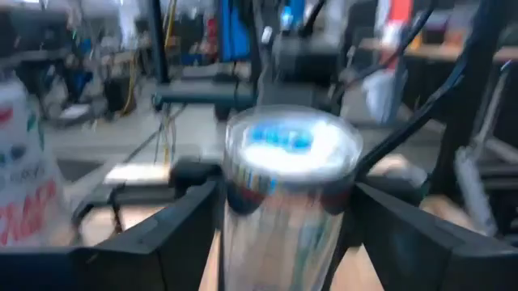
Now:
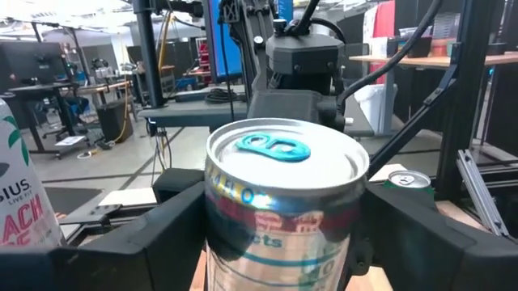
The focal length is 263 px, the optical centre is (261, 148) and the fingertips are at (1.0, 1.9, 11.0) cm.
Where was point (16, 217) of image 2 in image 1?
[34, 196]
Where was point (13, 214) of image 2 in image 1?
[31, 194]
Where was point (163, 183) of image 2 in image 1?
[178, 171]
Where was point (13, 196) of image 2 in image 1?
[30, 178]
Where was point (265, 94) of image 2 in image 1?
[270, 87]
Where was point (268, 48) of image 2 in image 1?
[274, 47]
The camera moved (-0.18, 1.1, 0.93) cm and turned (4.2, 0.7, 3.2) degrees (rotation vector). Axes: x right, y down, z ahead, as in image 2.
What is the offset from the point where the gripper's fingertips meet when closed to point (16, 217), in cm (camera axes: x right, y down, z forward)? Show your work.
Match in image 1: (34, 196)
Lens distortion: small
Without the rotation = (34, 196) rotated by (-4.2, -0.7, -3.2) degrees = (28, 230)
Disparity in y = 230 - 217 = 13 px
Pixels from centre = 230 - 148 = 82 px
Depth = (focal length * move down - pixels from centre * move ahead) / disparity = (263 * 1.1 - 82 * 0.93) / 13 = (289.3 - 76.26) / 13 = 213.04 / 13 = 16.4 cm
Right of the camera: about -15.5 cm
Down from the camera: about 4.4 cm
Offset = (right, down, depth) - fingertips = (-15.5, 4.4, 16.4) - (1.0, 1.9, 11.0) = (-16.5, 2.5, 5.4) cm
If I closed now, would that point be between the fingertips? no
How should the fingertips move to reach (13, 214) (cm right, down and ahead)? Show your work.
Match in image 1: (31, 194)
Lens distortion: small
Without the rotation = (31, 194) rotated by (-4.2, -0.7, -3.2) degrees = (25, 228)
Disparity in y = 228 - 214 = 14 px
Pixels from centre = 228 - 148 = 80 px
Depth = (focal length * move down - pixels from centre * move ahead) / disparity = (263 * 1.1 - 80 * 0.93) / 14 = (289.3 - 74.4) / 14 = 214.9 / 14 = 15.3 cm
Right of the camera: about -14.6 cm
Down from the camera: about 4.0 cm
Offset = (right, down, depth) - fingertips = (-14.6, 4.0, 15.3) - (1.0, 1.9, 11.0) = (-15.6, 2.1, 4.3) cm
If I closed now, would that point be between the fingertips? no
